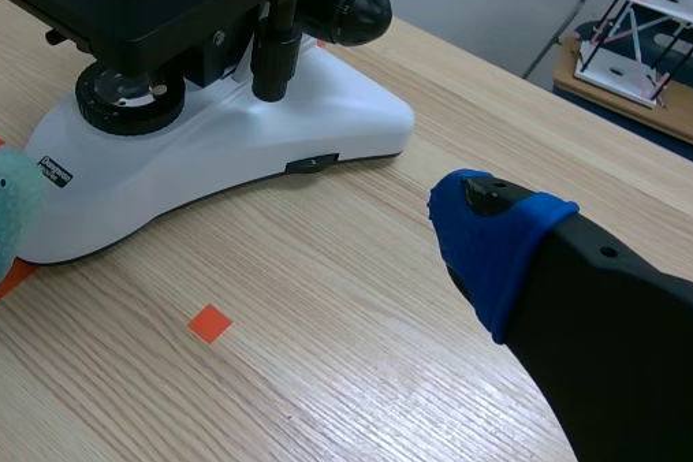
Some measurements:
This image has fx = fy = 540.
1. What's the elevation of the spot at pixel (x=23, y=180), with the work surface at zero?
Its height is 215 mm.
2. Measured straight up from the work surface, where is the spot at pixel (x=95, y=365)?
Its height is 0 mm.
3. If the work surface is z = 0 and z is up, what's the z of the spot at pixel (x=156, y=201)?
It's 33 mm up.
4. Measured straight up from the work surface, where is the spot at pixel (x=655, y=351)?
Its height is 248 mm.
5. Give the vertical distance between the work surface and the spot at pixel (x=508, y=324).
Its height is 219 mm.
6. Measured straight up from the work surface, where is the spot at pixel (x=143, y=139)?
Its height is 71 mm.
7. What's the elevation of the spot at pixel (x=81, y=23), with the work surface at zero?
Its height is 182 mm.
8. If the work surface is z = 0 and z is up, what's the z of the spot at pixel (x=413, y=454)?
Its height is 0 mm.
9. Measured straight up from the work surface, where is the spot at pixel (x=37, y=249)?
It's 23 mm up.
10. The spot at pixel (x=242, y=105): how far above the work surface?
It's 65 mm up.
